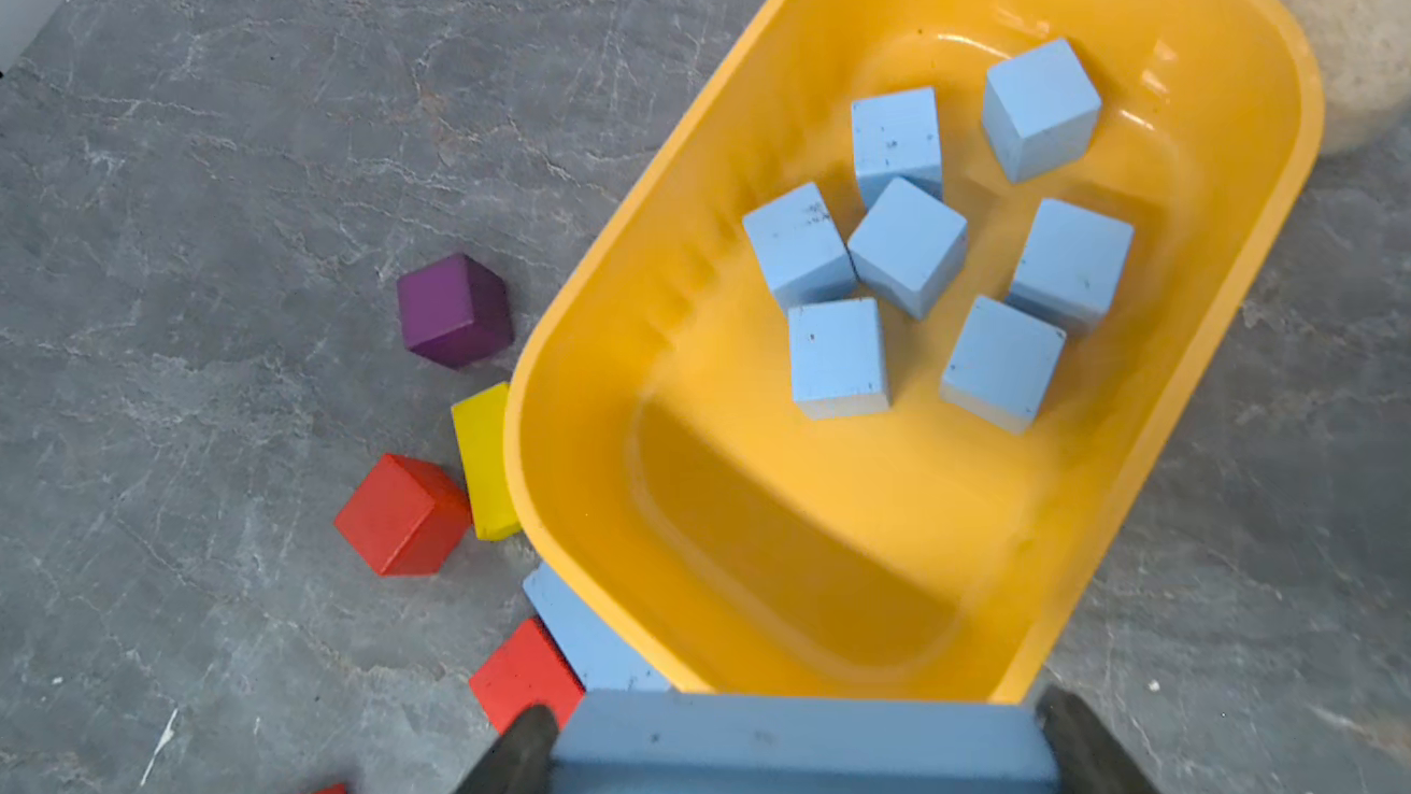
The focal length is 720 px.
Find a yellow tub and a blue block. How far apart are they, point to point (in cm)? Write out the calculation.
Yellow tub: pixel (870, 556), depth ≈ 24.4 cm
Blue block: pixel (1007, 350), depth ≈ 22.6 cm
Difference across the image ≈ 7.8 cm
Depth difference = 24.4 - 22.6 = 1.8 cm
Distance = √(difference across the image² + depth difference²) = √(7.8² + 1.8²) = 8.0 cm
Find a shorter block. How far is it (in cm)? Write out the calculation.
Location: (792, 229)
Edges: (761, 269), (838, 233)
Size in the image = √((838 - 761)² + (269 - 233)²) = 85 px
True size ≈ 2.9 cm
Depth = focal length · true size / size in the image = 720 · 2.9 / 85 = 24.6 cm
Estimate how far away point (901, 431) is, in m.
0.26
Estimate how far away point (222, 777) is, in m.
0.27
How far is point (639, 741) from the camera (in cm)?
8.5
